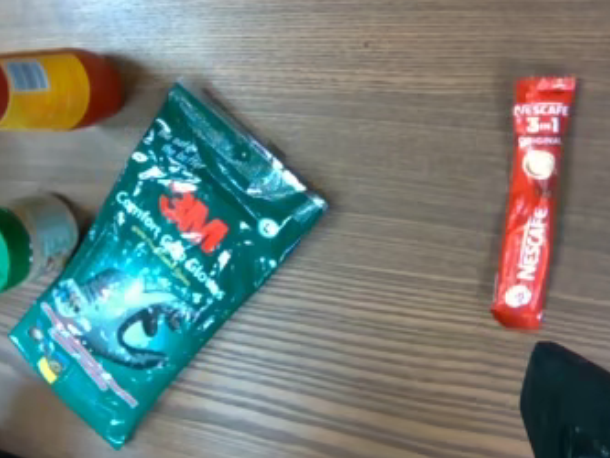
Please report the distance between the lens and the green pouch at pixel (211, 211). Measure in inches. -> Roughly 17.0 inches
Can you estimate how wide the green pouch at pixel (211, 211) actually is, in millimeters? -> Roughly 128 millimeters
